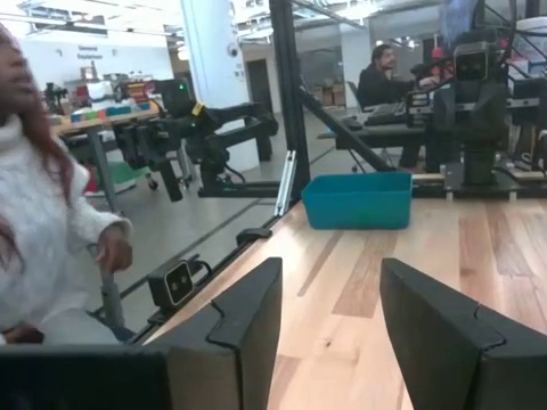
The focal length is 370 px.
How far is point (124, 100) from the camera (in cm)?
360.6
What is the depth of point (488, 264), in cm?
46.8
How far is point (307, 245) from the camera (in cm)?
58.9
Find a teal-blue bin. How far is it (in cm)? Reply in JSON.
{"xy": [356, 201], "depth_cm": 60.6}
